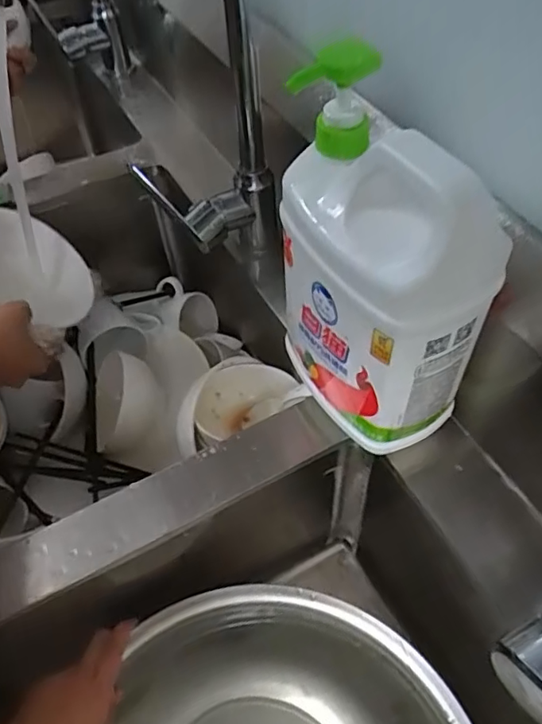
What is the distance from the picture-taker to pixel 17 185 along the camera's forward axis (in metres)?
0.665

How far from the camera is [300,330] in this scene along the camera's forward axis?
424mm

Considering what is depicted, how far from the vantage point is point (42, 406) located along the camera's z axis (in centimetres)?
65.1

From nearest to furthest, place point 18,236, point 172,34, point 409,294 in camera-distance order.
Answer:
point 409,294, point 18,236, point 172,34

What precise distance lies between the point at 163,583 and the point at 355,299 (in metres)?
0.339

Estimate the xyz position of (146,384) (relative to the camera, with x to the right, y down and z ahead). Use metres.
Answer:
(-0.141, 0.026, 0.638)

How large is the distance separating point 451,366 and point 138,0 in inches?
28.73

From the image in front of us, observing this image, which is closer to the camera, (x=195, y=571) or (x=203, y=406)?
(x=195, y=571)

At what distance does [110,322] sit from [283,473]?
0.335 m

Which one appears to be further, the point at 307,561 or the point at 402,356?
the point at 307,561

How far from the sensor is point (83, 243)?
820mm

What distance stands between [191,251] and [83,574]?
1.605 ft

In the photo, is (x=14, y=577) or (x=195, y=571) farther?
(x=195, y=571)

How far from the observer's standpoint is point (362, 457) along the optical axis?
0.494 m

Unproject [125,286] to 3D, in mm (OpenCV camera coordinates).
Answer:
(-236, -123, 909)

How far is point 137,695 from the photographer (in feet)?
1.667

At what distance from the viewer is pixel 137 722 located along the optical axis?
19.75 inches

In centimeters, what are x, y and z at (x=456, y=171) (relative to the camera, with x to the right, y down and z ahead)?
(9.1, -9.3, 27.5)

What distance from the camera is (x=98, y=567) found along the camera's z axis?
0.414 meters

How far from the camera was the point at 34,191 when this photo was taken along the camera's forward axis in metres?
0.720

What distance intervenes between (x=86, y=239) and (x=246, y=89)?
419 millimetres

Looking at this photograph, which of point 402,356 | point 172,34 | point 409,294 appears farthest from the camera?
point 172,34

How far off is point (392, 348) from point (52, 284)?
0.499m
